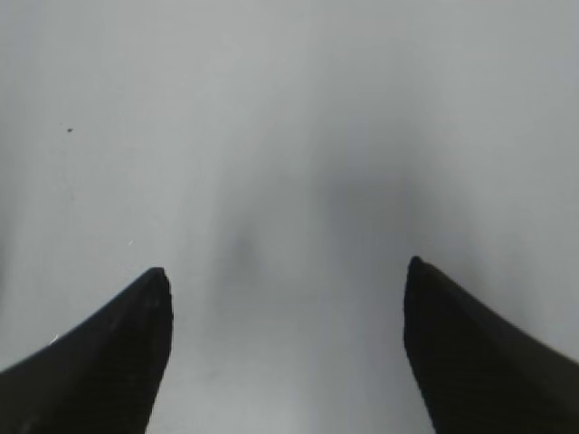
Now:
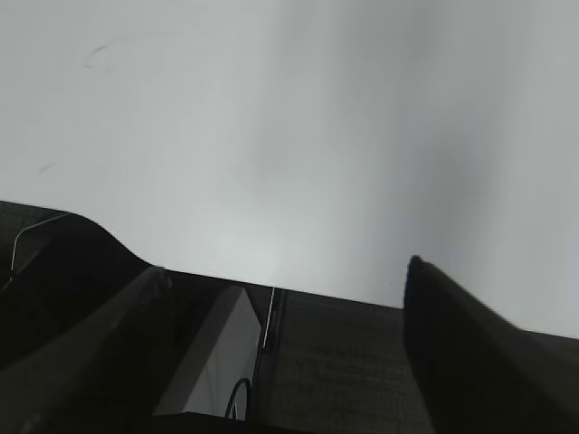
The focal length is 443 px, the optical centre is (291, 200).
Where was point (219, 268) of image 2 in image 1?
out of view
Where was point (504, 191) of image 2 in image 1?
out of view
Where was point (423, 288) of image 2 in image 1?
on the gripper
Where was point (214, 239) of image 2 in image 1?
out of view
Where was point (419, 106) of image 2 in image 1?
out of view
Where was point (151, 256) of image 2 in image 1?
out of view
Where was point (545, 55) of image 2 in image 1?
out of view
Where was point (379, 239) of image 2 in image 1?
out of view
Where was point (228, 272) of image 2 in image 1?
out of view
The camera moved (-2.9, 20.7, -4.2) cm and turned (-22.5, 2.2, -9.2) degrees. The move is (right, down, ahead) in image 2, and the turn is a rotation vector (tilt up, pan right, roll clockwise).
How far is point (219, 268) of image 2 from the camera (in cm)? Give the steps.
Match in image 1: out of view, so can't triangulate
Depth ≈ 26.7 cm
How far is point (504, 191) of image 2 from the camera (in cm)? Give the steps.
Match in image 1: out of view, so can't triangulate
Depth ≈ 25.5 cm
